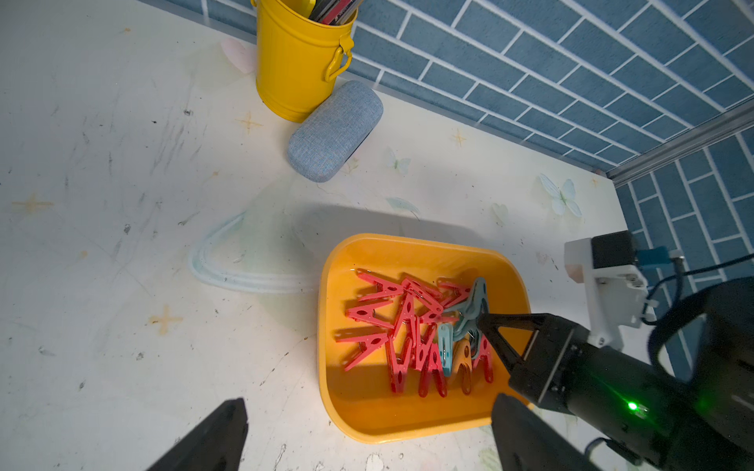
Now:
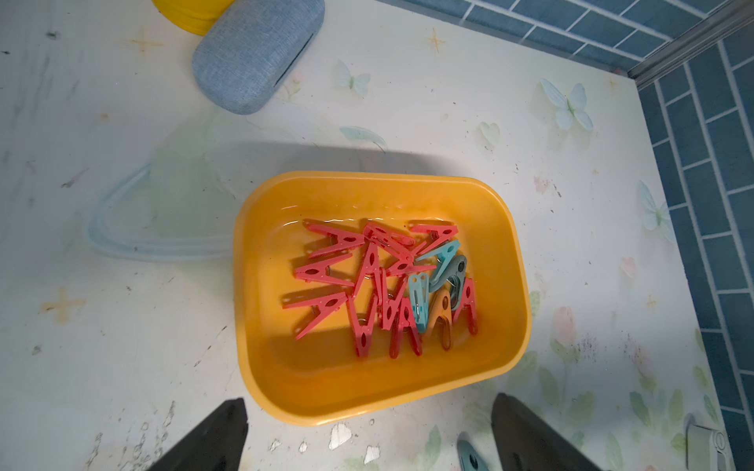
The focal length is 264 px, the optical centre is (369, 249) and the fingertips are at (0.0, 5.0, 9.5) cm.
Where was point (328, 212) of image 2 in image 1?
[376, 264]
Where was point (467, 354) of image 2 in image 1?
[483, 399]
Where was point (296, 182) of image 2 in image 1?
[364, 240]
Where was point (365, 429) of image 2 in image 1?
[394, 462]
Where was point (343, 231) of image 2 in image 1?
[387, 281]
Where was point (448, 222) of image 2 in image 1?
[469, 282]
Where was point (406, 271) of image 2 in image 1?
[435, 320]
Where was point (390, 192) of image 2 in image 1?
[427, 254]
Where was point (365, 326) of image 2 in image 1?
[401, 365]
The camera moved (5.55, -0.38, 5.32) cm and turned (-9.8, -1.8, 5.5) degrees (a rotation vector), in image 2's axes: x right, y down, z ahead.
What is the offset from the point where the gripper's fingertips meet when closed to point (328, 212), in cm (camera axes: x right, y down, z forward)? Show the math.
Match in image 1: (376, 264)
Lens distortion: small
Corrected for the turn = (376, 264) rotated by (9.8, 1.8, -5.5) degrees = (384, 218)
Shift in x = 384 - 328 = 56 px
Pixels from centre = 384 - 369 = 15 px
Depth = (focal length · move right - pixels from centre · move ahead) / shift = (264 · 5.55 - 15 · 5.32) / 56 = (1465.2 - 79.8) / 56 = 1385.4 / 56 = 24.7 cm
Right of the camera ≈ -3.9 cm
Down from the camera ≈ -3.3 cm
Offset = (right, down, depth) - fingertips = (-3.9, -3.3, 24.7) - (0.0, 5.0, 9.5) = (-3.9, -8.3, 15.2) cm
Would closing now pinch that exact spot? no
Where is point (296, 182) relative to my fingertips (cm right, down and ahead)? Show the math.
Match in image 1: (364, 240)
Lens distortion: small
Corrected for the turn = (364, 240) rotated by (9.8, 1.8, -5.5) degrees = (369, 194)
Shift in x = 369 - 296 = 73 px
Pixels from centre = 369 - 369 = 0 px
Depth = (focal length · move right - pixels from centre · move ahead) / shift = (264 · 5.55 - 0 · 5.32) / 73 = (1465.2 - 0) / 73 = 1465.2 / 73 = 20.1 cm
Right of the camera ≈ -5.5 cm
Down from the camera ≈ -4.8 cm
Offset = (right, down, depth) - fingertips = (-5.5, -4.8, 20.1) - (0.0, 5.0, 9.5) = (-5.5, -9.8, 10.6) cm
Would closing now pinch that exact spot? no
